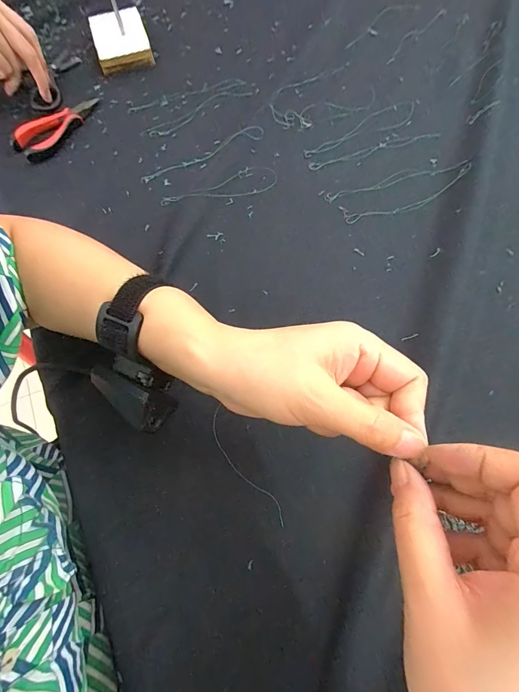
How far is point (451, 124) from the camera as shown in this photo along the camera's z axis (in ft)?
1.39

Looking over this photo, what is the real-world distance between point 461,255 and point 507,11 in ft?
1.39

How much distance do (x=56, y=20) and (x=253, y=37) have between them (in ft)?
0.94

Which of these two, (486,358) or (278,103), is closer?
(486,358)

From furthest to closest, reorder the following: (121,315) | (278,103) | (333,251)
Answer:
(278,103) > (333,251) > (121,315)

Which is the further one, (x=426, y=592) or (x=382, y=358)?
(x=382, y=358)

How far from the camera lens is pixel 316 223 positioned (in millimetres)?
365

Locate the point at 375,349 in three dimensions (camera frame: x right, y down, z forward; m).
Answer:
(0.061, 0.004, 0.180)

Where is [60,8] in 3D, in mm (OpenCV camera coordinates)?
(-290, -483, 511)

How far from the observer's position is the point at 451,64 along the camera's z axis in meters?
0.47

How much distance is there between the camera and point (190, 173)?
0.40 m

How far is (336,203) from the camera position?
37.9 cm

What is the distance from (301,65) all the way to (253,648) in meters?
0.65

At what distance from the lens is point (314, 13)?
1.684 feet

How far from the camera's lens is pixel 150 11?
1.670 feet

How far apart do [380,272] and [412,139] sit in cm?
19.4

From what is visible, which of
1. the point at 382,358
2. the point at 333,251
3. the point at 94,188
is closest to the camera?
the point at 382,358

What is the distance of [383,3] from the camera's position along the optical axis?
0.53 m

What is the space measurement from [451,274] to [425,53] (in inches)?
13.99

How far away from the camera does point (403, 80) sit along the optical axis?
46.1 centimetres

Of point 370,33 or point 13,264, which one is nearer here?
point 13,264

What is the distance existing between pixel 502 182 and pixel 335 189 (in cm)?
17.9

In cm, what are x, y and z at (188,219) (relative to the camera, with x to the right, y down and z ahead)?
(-7.6, -13.0, 36.2)
